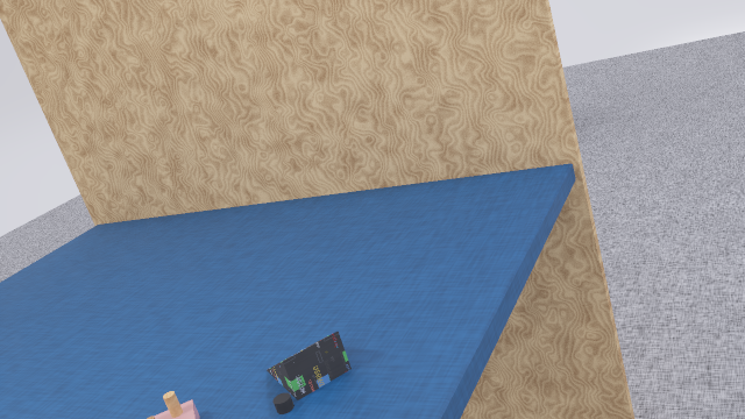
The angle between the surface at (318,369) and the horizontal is 90°.
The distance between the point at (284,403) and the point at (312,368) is 44 mm.
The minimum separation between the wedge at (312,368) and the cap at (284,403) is 6 mm.
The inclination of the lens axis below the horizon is 19°.
